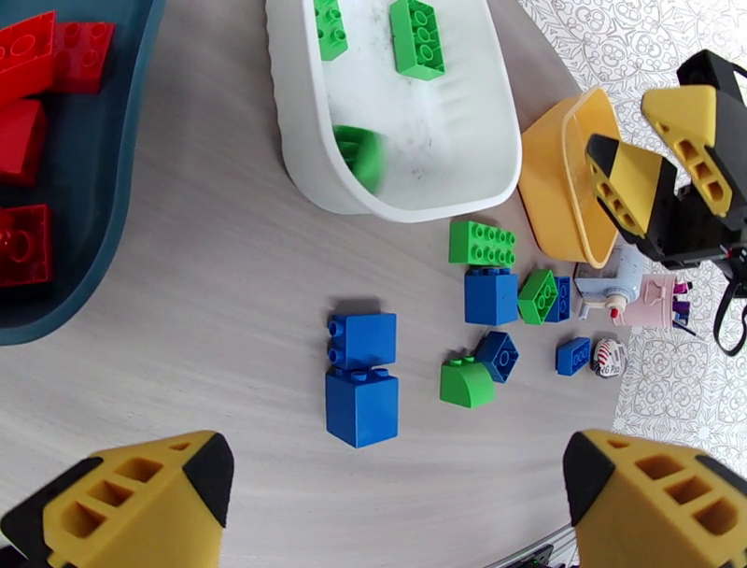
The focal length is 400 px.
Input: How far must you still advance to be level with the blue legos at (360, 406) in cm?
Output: approximately 9.6 centimeters
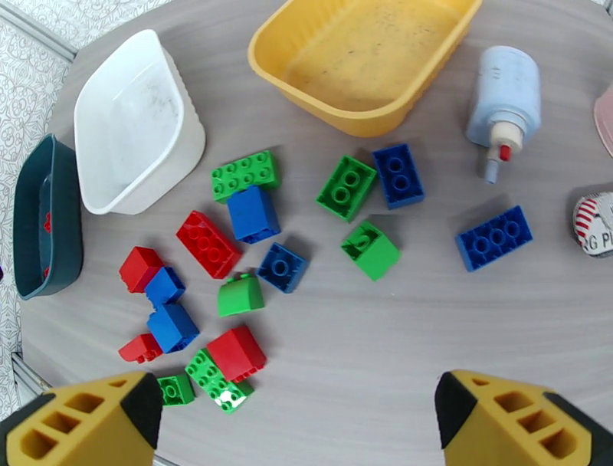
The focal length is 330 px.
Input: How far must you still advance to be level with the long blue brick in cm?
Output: approximately 14.6 centimeters
